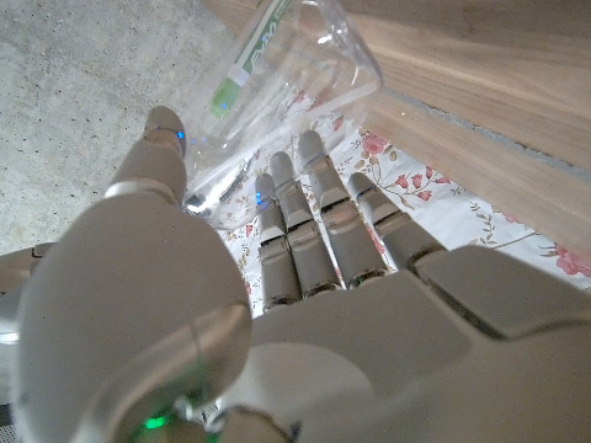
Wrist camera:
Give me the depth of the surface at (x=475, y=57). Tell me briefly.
The z-distance from the camera to the surface at (x=475, y=57) is 179 millimetres.
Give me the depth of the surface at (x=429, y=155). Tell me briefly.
The z-distance from the camera to the surface at (x=429, y=155) is 466 millimetres.
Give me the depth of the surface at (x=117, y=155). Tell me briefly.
The z-distance from the camera to the surface at (x=117, y=155) is 729 millimetres.
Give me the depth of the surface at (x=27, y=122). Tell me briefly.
The z-distance from the camera to the surface at (x=27, y=122) is 583 millimetres.
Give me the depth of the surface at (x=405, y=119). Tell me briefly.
The z-distance from the camera to the surface at (x=405, y=119) is 383 millimetres.
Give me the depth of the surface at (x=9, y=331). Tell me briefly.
The z-distance from the camera to the surface at (x=9, y=331) is 169 millimetres.
